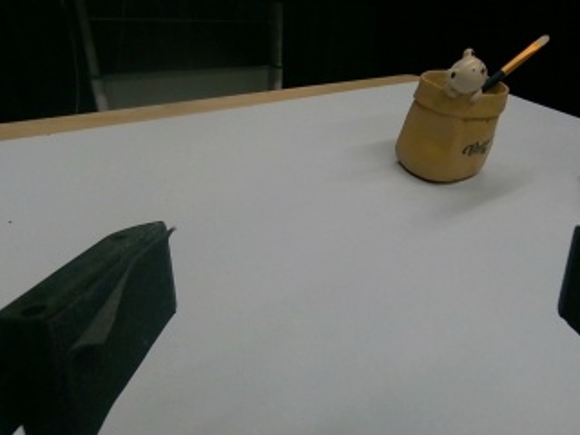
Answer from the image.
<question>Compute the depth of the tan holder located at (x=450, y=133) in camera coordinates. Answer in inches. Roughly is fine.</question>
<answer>Roughly 12 inches.</answer>
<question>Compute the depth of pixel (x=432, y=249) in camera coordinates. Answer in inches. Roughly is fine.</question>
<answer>Roughly 10 inches.</answer>
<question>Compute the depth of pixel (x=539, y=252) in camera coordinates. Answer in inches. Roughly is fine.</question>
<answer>Roughly 10 inches.</answer>
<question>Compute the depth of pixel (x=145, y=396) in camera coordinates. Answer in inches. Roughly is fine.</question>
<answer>Roughly 7 inches.</answer>
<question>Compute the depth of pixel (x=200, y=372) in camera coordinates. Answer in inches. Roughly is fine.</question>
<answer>Roughly 7 inches.</answer>
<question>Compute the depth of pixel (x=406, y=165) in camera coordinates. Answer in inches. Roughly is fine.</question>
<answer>Roughly 13 inches.</answer>
